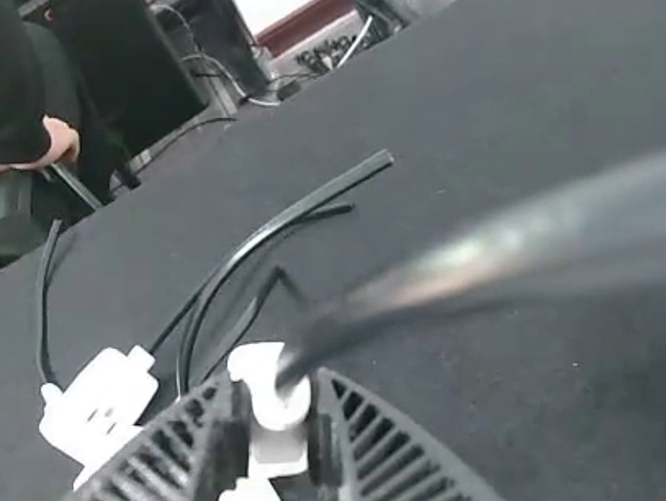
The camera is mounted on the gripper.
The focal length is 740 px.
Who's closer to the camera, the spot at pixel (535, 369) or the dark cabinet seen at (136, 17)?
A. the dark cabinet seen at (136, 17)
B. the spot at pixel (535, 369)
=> B
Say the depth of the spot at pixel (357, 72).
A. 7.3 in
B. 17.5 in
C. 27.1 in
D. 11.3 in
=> B
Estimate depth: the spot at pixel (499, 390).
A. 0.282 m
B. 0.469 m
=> A
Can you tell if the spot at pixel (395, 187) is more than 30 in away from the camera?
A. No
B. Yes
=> A
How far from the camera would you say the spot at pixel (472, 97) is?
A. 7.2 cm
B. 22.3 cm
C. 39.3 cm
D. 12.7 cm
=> C
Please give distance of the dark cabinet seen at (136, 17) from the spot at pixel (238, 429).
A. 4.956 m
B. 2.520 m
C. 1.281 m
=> C
